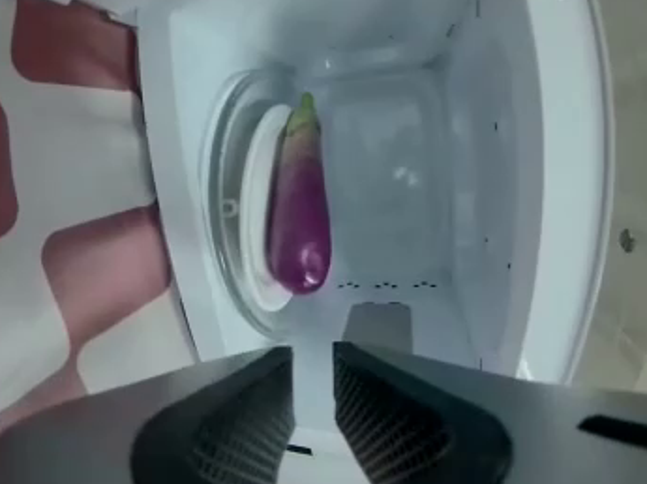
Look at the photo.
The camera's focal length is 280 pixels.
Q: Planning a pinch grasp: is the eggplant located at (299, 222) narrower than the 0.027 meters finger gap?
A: no
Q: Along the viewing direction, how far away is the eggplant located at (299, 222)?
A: 20.3 centimeters
